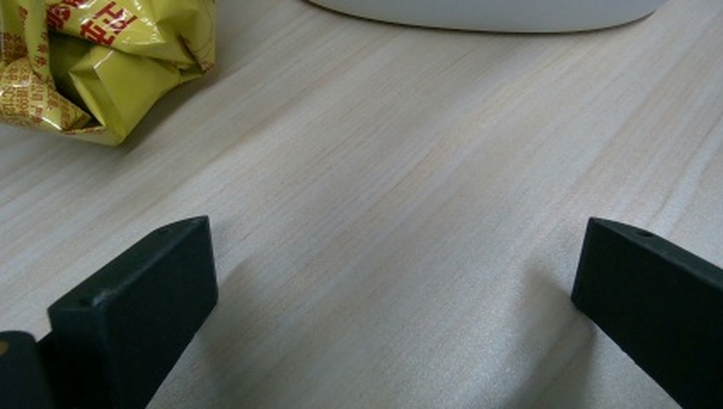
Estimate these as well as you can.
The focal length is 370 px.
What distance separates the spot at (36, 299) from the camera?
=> 9.8 cm
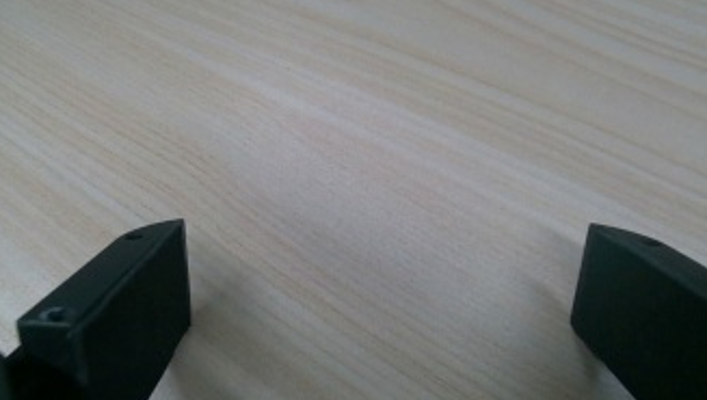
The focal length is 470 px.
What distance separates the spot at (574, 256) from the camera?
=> 11.7 cm
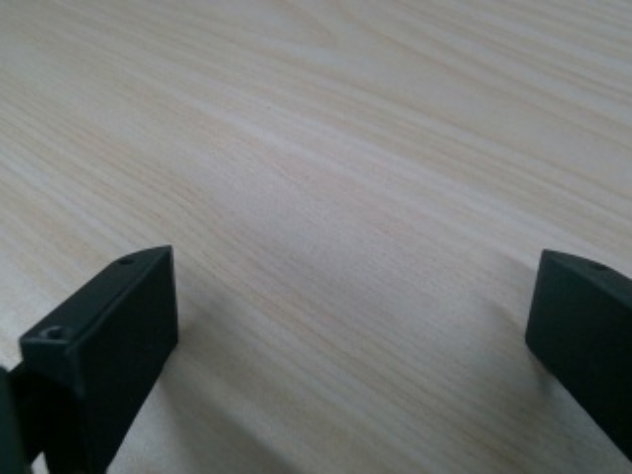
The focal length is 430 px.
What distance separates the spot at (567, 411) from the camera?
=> 10.0 cm
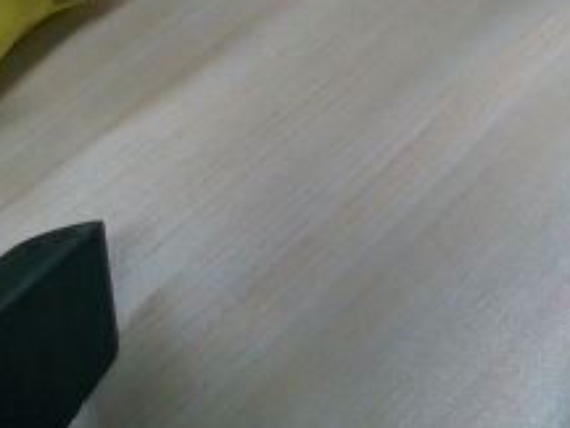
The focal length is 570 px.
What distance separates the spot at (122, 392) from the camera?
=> 9.9 cm
